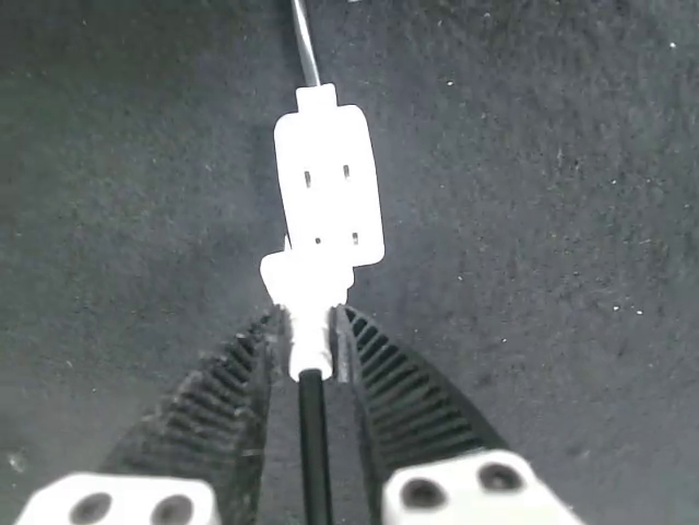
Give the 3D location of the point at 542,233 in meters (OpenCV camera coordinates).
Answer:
(0.073, -0.008, 0.183)

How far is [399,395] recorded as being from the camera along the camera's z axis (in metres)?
0.097

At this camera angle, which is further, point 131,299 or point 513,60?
point 131,299

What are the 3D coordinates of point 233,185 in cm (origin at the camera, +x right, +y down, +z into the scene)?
(-3.8, -2.4, 17.1)

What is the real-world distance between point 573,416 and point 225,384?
0.610 ft

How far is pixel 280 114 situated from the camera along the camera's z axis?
0.161 meters

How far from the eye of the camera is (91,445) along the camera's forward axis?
0.734 ft

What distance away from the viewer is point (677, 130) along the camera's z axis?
0.545 feet

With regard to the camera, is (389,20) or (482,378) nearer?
(389,20)

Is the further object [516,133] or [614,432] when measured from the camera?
[614,432]

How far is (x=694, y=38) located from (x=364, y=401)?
15.2 centimetres

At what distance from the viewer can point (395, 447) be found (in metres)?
0.085

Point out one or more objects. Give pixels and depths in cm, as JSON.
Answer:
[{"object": "white plug", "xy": [307, 288], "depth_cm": 13.5}, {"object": "white outlet socket", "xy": [328, 186], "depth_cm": 15.7}]

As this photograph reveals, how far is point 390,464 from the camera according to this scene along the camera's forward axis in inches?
3.20

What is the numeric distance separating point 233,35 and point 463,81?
0.237 feet

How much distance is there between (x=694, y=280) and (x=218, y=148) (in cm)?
18.6

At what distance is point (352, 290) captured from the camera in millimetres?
192

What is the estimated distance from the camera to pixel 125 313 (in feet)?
0.633
